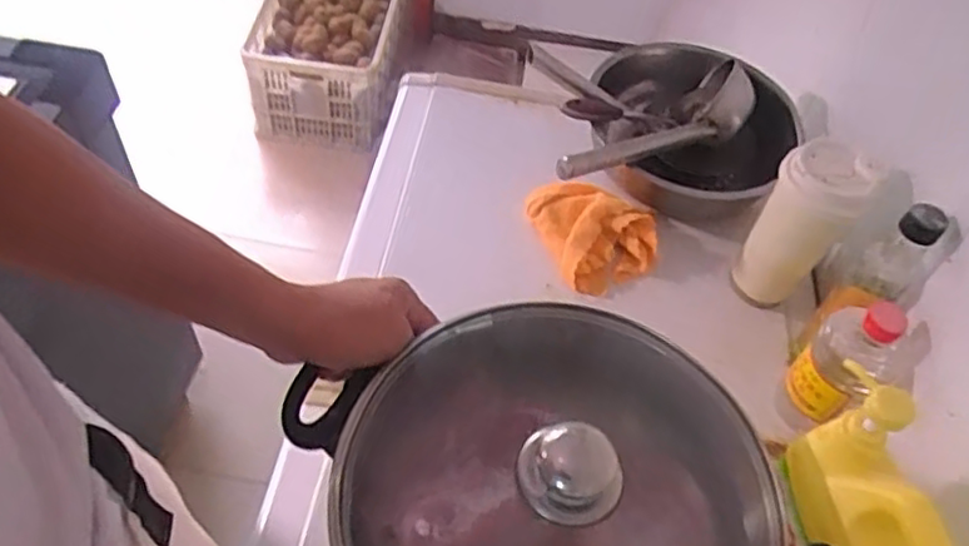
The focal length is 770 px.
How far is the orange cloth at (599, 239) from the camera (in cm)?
87.1
